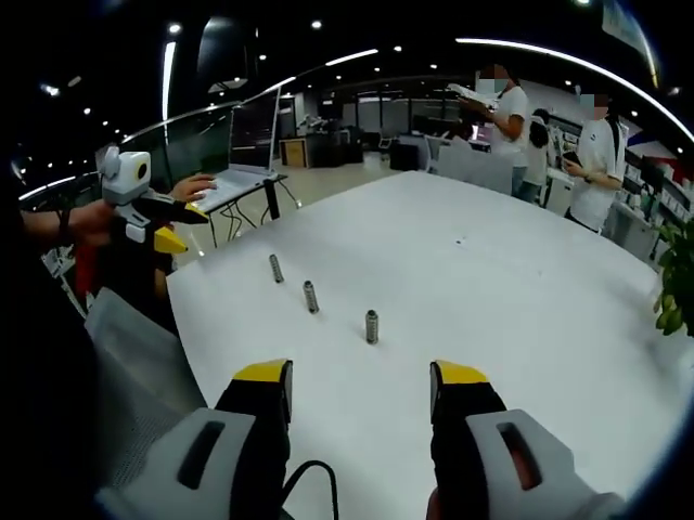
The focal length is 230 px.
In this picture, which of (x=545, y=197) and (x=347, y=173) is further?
(x=347, y=173)

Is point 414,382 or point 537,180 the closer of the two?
point 414,382

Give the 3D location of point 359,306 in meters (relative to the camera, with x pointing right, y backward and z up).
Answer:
(0.006, -0.365, -0.066)

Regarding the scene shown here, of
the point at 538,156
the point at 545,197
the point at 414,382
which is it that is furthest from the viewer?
the point at 545,197

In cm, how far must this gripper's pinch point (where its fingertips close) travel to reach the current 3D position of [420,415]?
15.6

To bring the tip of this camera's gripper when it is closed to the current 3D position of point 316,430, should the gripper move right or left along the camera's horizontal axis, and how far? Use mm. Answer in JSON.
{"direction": "left", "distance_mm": 48}

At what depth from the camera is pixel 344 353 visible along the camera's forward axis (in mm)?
292

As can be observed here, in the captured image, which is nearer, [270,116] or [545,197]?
[270,116]

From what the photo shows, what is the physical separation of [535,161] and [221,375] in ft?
8.75

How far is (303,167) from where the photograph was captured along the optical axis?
4.87 meters

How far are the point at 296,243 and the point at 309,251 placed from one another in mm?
58

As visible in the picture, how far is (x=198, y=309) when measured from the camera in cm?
36.2

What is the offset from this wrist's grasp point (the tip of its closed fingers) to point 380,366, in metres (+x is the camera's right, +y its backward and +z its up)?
(0.027, -0.148, -0.069)

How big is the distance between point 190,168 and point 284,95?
302.6cm

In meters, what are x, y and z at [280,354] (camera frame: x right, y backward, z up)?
(-0.105, -0.291, -0.126)

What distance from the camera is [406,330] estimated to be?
0.32 m

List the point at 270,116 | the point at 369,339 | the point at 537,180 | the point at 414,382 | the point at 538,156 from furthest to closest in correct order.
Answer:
the point at 537,180 → the point at 538,156 → the point at 270,116 → the point at 369,339 → the point at 414,382

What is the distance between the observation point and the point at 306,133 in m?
4.74

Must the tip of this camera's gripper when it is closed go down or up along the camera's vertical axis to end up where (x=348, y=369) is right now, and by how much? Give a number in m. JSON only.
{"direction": "down", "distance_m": 0.072}

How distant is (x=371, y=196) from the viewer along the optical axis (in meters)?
0.80

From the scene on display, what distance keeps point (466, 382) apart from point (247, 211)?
337.5cm

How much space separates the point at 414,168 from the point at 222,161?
4.55m

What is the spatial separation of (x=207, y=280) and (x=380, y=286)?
37.5 cm

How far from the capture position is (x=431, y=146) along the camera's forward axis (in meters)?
2.21

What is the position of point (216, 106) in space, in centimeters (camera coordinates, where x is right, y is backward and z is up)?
(-349.3, -390.7, 396.7)

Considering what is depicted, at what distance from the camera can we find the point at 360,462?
17.2cm

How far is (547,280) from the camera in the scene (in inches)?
14.96
